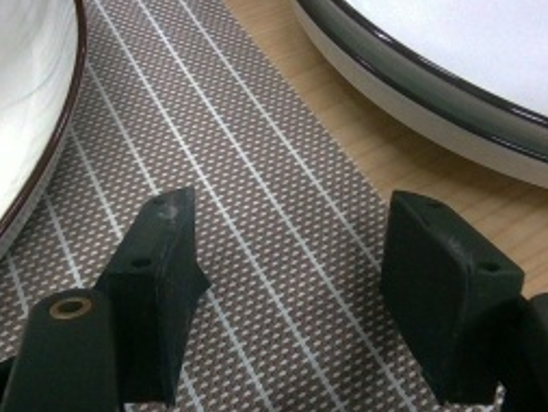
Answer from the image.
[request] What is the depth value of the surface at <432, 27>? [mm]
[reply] 144 mm
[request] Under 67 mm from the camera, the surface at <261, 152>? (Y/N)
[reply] N
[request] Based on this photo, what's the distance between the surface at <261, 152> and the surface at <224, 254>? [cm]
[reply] 3.2 cm
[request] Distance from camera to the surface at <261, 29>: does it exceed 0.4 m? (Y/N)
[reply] N
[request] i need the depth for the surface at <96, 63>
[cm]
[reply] 14.4 cm
